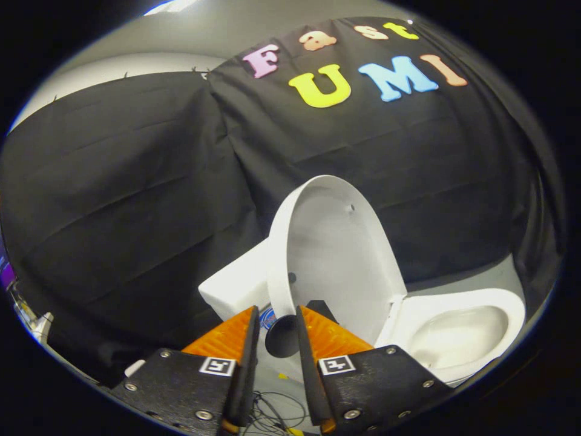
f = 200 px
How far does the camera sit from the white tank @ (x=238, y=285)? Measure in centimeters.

About 22.9 centimeters.

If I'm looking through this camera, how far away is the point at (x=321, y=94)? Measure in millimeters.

About 916 millimeters.

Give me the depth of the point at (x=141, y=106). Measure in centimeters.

About 70.0 centimeters.

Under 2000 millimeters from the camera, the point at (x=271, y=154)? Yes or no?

Yes.

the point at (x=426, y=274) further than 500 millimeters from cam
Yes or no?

Yes.

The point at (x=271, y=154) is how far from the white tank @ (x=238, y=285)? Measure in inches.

About 38.8 inches.

